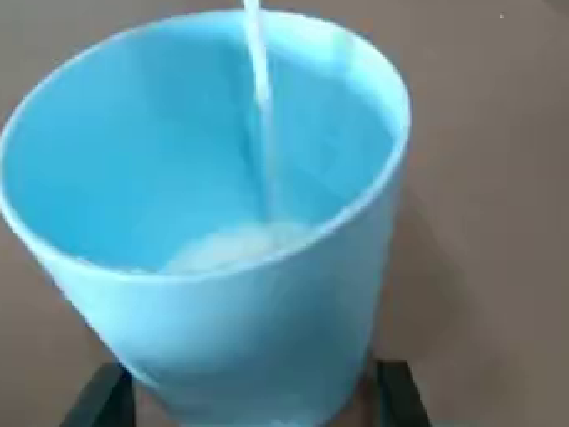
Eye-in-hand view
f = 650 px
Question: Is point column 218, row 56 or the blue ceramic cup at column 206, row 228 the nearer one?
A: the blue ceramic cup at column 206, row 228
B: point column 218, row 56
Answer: B

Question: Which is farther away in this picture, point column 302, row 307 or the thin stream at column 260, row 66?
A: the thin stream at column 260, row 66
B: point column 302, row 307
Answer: A

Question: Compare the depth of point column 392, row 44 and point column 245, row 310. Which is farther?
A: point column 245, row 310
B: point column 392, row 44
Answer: B

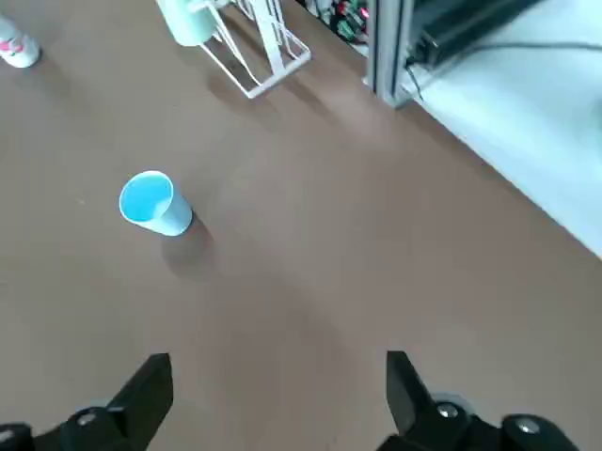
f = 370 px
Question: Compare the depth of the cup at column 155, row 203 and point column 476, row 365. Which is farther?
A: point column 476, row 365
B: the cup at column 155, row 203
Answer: B

